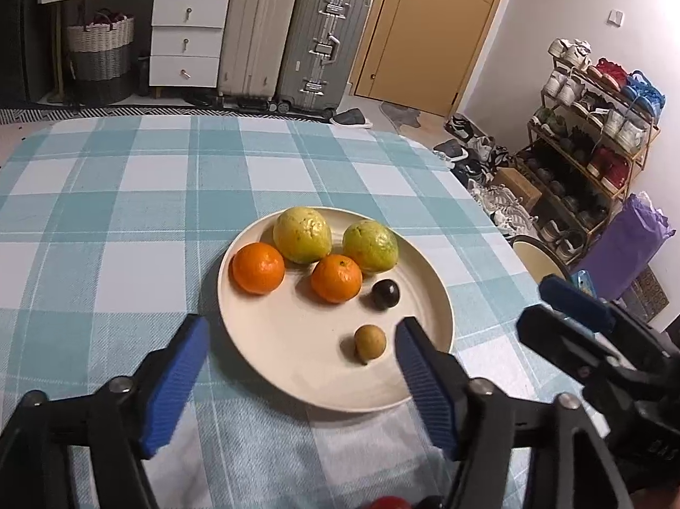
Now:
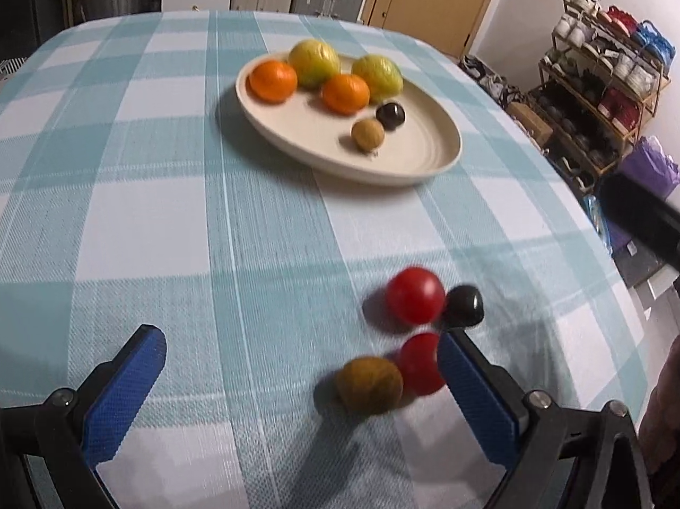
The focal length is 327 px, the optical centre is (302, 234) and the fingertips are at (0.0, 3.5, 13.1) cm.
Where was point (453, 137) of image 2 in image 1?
[445, 315]
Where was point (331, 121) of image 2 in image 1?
[322, 314]
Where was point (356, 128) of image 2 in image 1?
[355, 337]
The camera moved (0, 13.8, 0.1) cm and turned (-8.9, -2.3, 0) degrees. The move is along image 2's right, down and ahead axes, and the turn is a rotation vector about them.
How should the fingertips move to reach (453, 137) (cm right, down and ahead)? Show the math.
Same point in image 1: (445, 315)
Lens distortion: too large to triangulate
Depth by eye: about 30.0 cm
Right of the camera: about 15.5 cm
Down from the camera: about -10.0 cm
From the fingertips = (right, down, depth) - fingertips = (15.5, -10.0, 30.0) - (0.0, 3.5, 13.1) = (15.5, -13.5, 16.9) cm
If I closed now, would that point be between the fingertips? no
